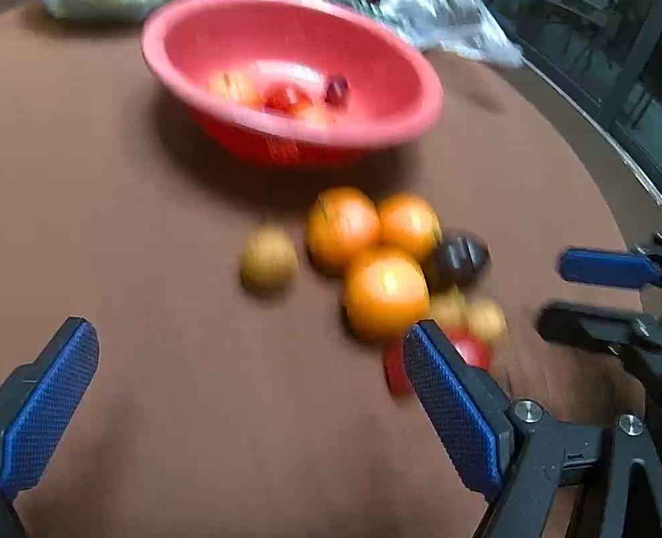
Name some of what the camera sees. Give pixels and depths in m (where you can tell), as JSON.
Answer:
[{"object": "dark plum", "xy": [459, 261], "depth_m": 0.188}, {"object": "red bowl", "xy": [262, 146]}]

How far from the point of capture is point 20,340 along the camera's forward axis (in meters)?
0.14

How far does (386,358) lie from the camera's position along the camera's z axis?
196 mm

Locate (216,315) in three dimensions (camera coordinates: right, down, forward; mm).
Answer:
(-52, 22, 185)

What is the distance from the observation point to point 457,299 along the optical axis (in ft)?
0.67

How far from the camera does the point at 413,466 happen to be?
0.561ft

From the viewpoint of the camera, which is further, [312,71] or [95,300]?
[312,71]

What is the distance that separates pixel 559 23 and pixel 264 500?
2813 millimetres

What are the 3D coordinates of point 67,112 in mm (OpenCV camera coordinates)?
(-179, -105, 227)

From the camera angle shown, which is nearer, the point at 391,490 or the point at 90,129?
the point at 391,490

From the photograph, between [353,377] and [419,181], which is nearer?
[353,377]

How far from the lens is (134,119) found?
241 mm

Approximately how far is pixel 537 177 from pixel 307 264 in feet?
0.83

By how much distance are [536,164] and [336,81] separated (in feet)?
0.69

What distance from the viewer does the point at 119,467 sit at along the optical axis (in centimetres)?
13.4

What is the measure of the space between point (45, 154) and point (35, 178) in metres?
0.02

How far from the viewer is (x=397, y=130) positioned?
20.8cm

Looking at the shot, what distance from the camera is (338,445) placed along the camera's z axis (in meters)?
0.17
